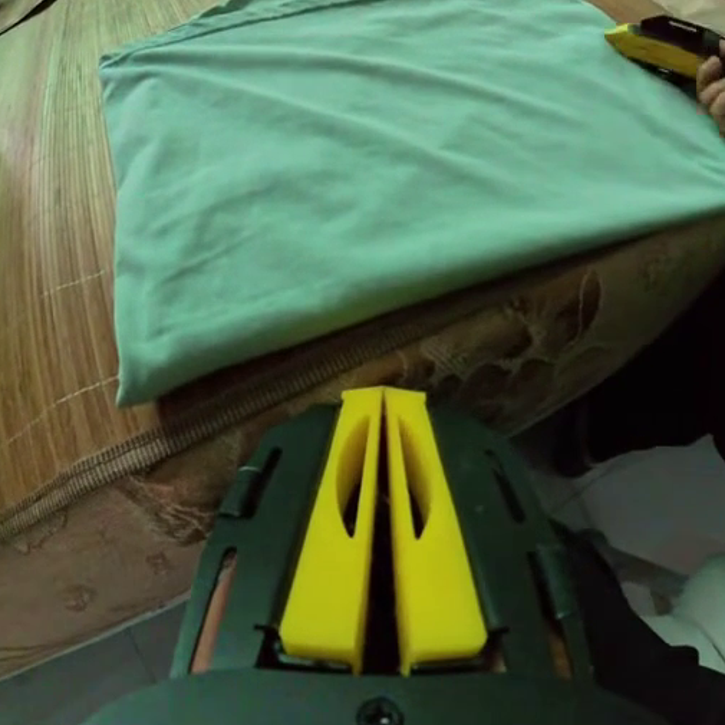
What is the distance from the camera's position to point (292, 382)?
22.9cm

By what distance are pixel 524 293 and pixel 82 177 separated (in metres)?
0.365

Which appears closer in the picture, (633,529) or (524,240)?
(524,240)

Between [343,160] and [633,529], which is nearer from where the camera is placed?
[343,160]

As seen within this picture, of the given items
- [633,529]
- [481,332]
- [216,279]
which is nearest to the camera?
[216,279]

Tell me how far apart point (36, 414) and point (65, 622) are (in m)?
0.188

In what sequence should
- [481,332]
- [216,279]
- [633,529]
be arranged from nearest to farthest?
[216,279] < [481,332] < [633,529]

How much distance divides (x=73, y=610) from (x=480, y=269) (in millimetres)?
393

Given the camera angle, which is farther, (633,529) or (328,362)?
(633,529)

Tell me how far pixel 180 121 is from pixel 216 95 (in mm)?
39

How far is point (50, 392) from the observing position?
0.215 meters

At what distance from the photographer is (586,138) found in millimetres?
302

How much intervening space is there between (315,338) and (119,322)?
0.113 meters

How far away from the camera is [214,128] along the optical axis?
0.269m

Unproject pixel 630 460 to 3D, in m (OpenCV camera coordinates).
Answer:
(0.615, 0.212, 0.784)

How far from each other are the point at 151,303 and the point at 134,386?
47 millimetres

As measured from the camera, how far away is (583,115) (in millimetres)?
314

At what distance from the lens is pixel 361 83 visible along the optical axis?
30.4cm

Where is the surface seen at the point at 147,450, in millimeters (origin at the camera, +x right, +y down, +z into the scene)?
(-123, 47, 208)

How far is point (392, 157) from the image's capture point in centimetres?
27.0

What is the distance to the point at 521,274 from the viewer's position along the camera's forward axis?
0.262 metres

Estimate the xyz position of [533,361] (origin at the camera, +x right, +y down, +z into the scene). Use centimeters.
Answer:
(12.6, -0.3, 28.4)

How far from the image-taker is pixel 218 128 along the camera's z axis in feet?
0.884
